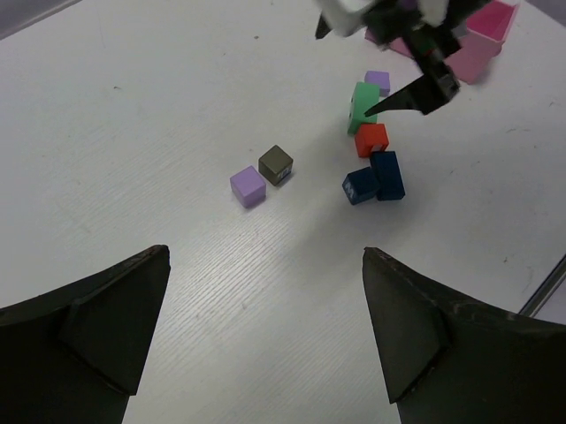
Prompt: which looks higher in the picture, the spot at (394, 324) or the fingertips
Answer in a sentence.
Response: The fingertips are higher in the picture.

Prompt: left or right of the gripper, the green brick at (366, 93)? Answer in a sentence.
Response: For alignment with the green brick at (366, 93), the direction of travel is right.

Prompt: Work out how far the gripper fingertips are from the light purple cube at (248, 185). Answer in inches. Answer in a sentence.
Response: The straight-line distance between the gripper tips and the light purple cube at (248, 185) is 9.3 inches.

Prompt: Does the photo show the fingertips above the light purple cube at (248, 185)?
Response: No.

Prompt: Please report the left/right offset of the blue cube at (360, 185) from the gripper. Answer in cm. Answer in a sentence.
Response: The off-center distance of the blue cube at (360, 185) from the gripper centerline is 9.8 centimeters to the right.

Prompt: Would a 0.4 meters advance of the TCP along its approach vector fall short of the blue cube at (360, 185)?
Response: no

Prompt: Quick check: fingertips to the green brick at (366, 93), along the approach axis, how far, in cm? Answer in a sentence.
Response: Along the gripper's pointing direction, the green brick at (366, 93) lies ahead of the fingertips by 31.2 centimeters.

